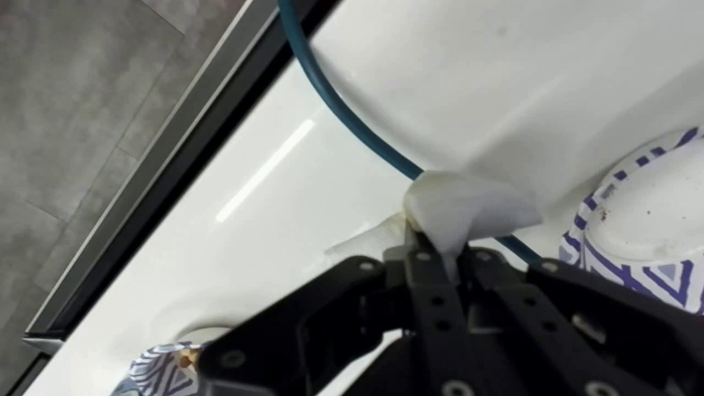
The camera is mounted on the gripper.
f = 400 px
Input: Work out how far the napkin is from the camera's viewpoint.
Output: 15.1 centimeters
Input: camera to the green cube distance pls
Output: not in frame
Input: For this photo, is the spot at (88, 357) or the spot at (331, 135) closer to the camera?
Output: the spot at (331, 135)
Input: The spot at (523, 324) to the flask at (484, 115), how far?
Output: flask not visible
